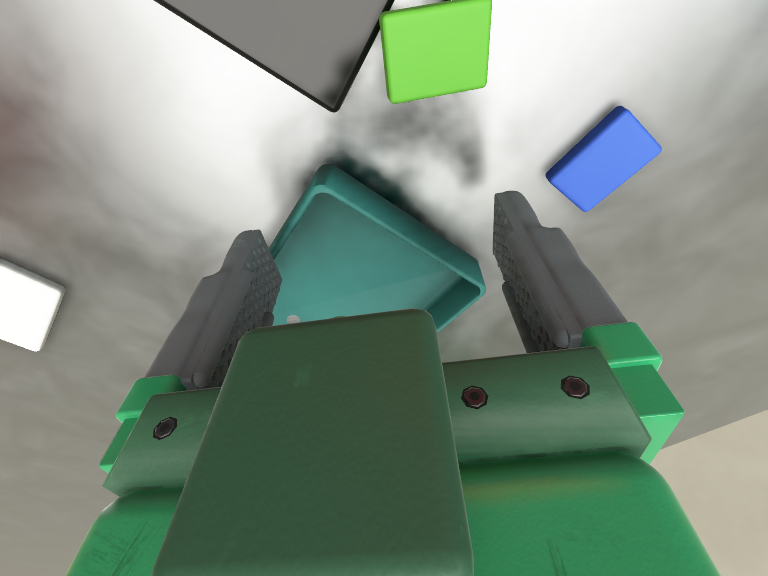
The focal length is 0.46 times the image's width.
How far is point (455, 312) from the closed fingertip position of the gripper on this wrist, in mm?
67

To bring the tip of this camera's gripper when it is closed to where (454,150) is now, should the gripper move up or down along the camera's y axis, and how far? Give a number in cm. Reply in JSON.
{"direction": "up", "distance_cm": 4.1}

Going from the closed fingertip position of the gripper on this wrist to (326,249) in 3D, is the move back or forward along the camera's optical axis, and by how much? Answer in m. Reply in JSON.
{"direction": "forward", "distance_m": 0.040}

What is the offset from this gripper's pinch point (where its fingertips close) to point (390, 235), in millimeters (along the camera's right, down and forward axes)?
(5, -7, 34)

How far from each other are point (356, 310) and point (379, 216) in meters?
0.081

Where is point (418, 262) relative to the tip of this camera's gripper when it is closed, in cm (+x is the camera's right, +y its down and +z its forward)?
(2.1, 0.7, 4.5)

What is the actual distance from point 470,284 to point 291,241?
98mm

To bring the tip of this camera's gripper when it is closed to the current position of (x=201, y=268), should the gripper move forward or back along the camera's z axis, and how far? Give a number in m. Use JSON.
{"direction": "forward", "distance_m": 0.054}

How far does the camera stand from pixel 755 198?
17.8 centimetres

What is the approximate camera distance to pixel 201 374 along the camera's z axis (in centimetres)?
9.8

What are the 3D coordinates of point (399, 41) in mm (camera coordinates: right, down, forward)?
(5, -84, 125)

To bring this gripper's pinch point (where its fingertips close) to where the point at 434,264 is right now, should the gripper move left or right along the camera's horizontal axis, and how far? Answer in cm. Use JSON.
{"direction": "right", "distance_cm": 3.0}

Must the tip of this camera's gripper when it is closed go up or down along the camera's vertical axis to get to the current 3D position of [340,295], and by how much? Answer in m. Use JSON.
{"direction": "down", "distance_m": 0.025}

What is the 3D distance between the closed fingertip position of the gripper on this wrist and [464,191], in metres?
0.053

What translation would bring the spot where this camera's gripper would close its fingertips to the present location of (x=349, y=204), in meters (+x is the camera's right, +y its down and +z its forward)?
(-0.013, -0.015, -0.002)

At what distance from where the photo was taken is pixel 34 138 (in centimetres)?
16.3

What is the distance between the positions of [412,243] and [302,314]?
97mm

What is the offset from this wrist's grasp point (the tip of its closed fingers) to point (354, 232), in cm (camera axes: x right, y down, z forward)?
(-1.3, -0.8, 3.3)

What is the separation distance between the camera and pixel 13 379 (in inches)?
11.22

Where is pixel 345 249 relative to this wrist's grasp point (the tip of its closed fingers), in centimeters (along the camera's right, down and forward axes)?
(-1.9, 0.0, 4.0)
